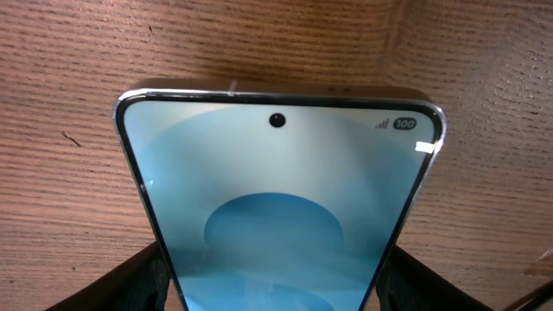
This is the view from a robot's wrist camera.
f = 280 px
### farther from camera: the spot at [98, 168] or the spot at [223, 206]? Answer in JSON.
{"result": "spot at [98, 168]"}

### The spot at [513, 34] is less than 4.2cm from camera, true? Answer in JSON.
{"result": false}

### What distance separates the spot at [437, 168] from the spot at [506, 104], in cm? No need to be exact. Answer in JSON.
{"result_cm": 3}

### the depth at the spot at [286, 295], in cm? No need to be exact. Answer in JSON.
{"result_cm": 10}

